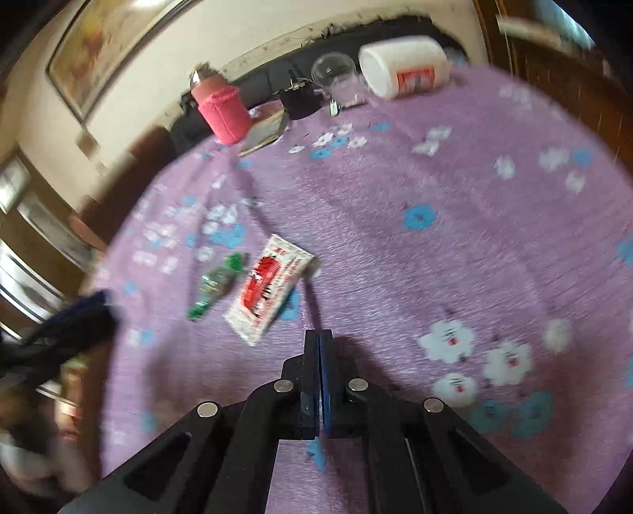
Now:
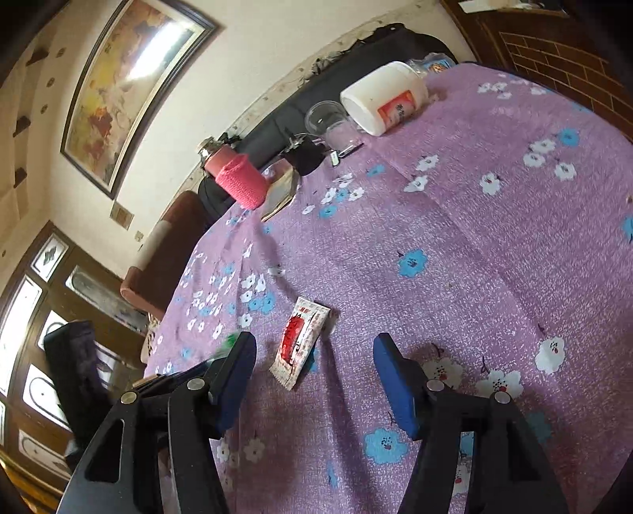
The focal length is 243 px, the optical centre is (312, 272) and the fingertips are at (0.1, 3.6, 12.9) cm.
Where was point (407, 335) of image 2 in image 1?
[412, 289]
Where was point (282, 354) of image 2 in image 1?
[245, 300]
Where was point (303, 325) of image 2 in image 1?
[277, 270]
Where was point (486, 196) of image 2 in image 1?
[499, 178]
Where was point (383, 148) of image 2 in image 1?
[391, 111]
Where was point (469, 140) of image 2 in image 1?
[486, 127]
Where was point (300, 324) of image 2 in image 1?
[274, 267]
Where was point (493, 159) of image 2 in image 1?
[508, 149]
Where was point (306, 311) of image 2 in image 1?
[283, 253]
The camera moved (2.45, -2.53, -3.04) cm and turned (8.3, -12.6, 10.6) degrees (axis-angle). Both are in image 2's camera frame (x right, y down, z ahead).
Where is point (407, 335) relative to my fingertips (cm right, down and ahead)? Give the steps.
In image 1: (412, 289)
Lens distortion: small
With the camera's turn undone = (412, 289) rotated by (-8.3, 12.6, -10.6) degrees = (489, 302)
Shift in x = 489 - 407 = 82 px
Pixels from centre = 489 - 312 = 177 px
Depth = (focal length × move right - pixels from centre × move ahead) / shift = (243 × 2.45 - 177 × (-3.04)) / 82 = (595.35 - (-538.08)) / 82 = 1133.43 / 82 = 13.8 cm
Right of the camera ≈ 5.8 cm
Down from the camera ≈ 3.9 cm
Offset = (right, down, depth) - fingertips = (5.8, 3.9, 13.8) - (0.1, 3.6, 12.9) = (5.7, 0.3, 0.9) cm
If I closed now, would that point be between the fingertips? no
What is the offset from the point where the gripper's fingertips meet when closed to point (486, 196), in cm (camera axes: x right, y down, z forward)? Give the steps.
In image 1: (499, 178)
Lens distortion: too large to triangulate
Estimated depth ≈ 14.2 cm
Right of the camera ≈ 13.1 cm
Down from the camera ≈ -5.7 cm
Offset = (right, down, depth) - fingertips = (13.1, -5.7, 14.2) - (0.1, 3.6, 12.9) = (13.0, -9.3, 1.3) cm
If I closed now, would that point be between the fingertips? no
